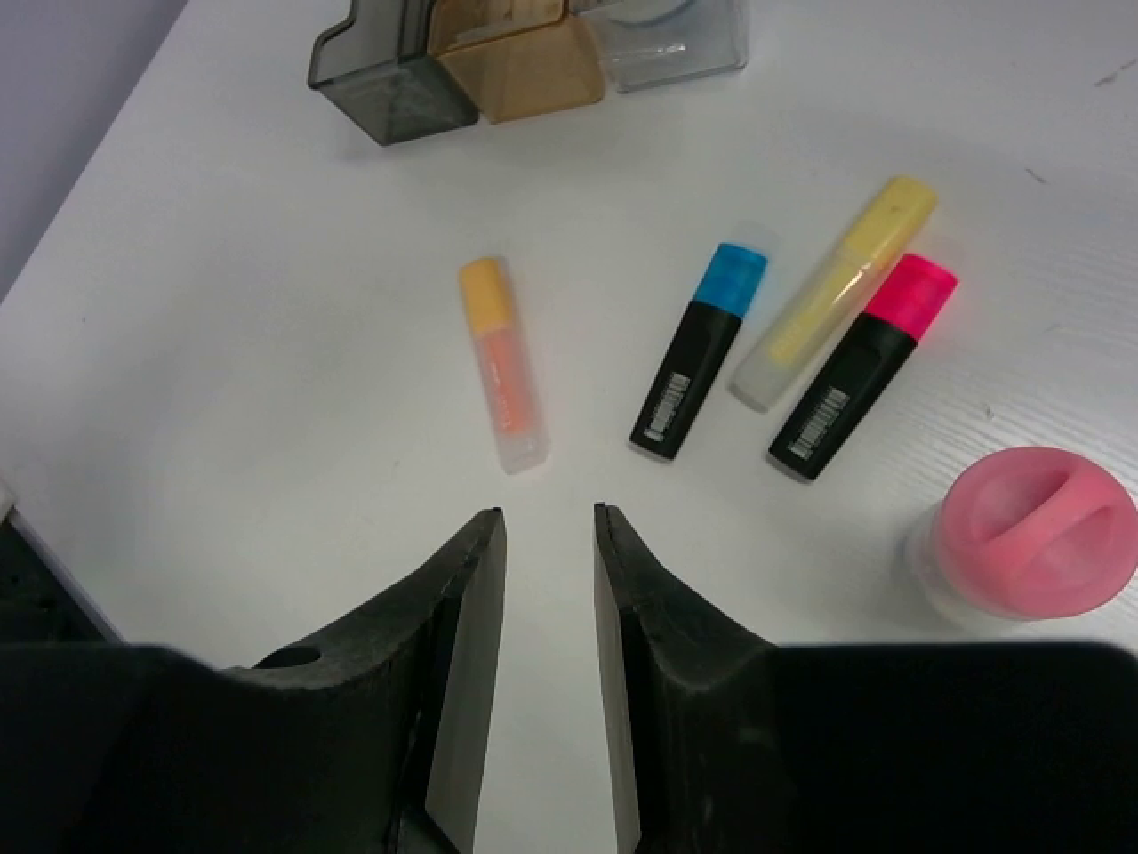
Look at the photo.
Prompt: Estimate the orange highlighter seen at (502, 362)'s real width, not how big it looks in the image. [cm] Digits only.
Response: 2.5

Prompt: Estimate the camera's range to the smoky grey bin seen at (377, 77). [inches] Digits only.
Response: 15.1

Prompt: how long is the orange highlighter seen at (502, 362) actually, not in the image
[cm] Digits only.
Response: 11.6

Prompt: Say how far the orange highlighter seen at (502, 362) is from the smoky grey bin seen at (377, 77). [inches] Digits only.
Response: 6.9

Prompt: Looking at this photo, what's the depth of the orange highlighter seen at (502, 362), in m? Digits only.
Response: 0.360

